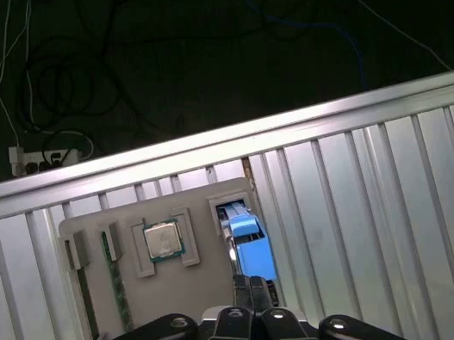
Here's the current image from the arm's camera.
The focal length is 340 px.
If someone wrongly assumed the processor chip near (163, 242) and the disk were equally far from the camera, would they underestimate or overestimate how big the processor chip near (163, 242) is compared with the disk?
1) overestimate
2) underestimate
2) underestimate
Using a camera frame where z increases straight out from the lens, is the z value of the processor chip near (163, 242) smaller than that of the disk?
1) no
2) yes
1) no
